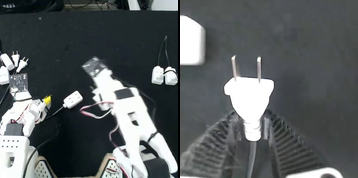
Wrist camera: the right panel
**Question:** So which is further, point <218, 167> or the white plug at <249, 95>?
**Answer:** The white plug at <249, 95> is further.

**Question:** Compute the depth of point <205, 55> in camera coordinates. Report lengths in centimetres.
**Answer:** About 15.2 cm from the camera.

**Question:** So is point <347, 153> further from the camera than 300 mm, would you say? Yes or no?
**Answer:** no

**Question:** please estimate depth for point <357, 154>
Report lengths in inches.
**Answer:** Around 7.1 in.

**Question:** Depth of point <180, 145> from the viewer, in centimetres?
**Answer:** Roughly 15.8 cm from the viewpoint.

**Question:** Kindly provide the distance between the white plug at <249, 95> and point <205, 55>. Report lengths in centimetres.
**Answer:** Close to 6.1 cm.

